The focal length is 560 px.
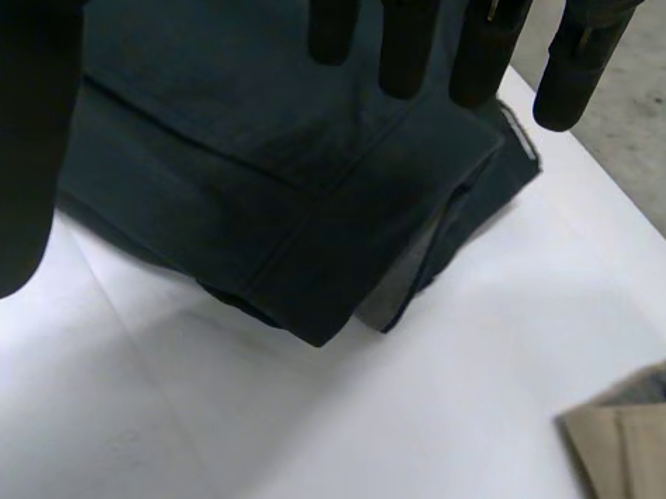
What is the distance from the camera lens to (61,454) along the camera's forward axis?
165 mm

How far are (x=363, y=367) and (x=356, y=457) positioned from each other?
0.134 feet

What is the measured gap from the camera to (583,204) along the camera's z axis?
47.6 centimetres

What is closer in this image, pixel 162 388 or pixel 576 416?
pixel 162 388

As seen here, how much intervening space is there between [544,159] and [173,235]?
384 millimetres

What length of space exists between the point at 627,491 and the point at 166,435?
7.92 inches

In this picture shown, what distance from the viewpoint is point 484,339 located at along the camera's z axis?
0.966 feet

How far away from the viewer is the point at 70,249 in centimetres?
20.4

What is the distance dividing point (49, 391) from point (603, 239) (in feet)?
1.384

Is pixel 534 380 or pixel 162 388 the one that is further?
pixel 534 380

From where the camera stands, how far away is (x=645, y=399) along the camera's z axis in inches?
13.26

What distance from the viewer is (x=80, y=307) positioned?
19.4 centimetres

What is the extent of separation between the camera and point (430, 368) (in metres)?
0.262

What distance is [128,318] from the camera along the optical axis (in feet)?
0.655

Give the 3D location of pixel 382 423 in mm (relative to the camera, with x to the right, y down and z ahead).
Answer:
(21, 73, 230)

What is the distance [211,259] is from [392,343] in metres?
0.102

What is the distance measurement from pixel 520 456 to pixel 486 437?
0.81 inches

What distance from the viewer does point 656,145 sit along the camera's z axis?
55.9cm

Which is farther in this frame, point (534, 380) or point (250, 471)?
point (534, 380)

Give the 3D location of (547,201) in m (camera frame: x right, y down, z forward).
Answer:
(0.167, -0.037, 0.440)

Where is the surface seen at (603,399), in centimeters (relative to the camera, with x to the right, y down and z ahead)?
(15.5, 8.6, 31.9)
